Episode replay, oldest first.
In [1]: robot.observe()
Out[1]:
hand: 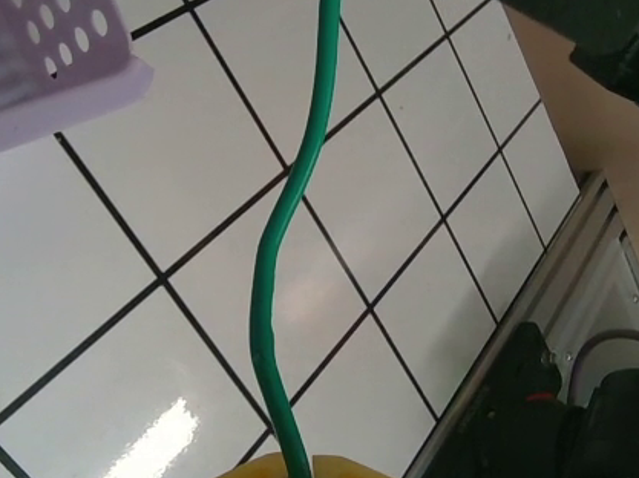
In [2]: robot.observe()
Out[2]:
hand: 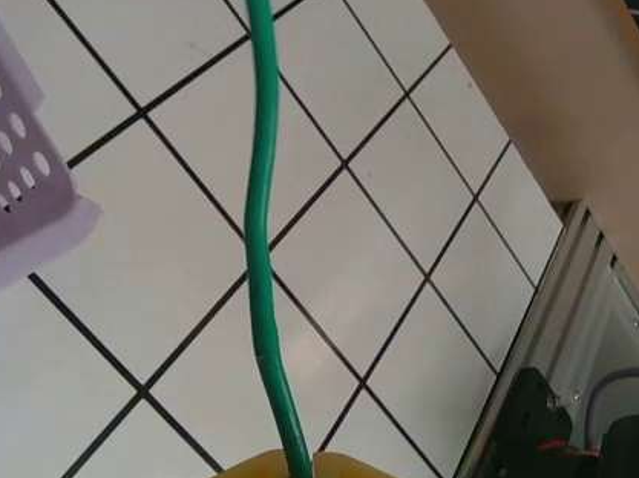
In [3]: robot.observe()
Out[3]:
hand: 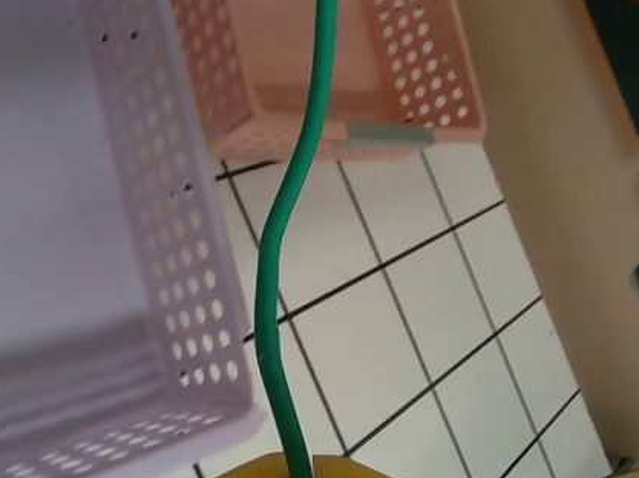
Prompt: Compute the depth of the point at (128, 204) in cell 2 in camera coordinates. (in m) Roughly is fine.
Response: 0.30 meters

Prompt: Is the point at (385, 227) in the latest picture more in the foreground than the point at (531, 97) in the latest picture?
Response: yes

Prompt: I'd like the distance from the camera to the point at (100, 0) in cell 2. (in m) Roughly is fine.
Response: 0.31 meters

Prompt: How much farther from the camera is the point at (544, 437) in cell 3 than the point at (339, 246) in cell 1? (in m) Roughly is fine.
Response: 0.17 meters

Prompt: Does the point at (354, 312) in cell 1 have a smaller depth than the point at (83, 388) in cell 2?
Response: no

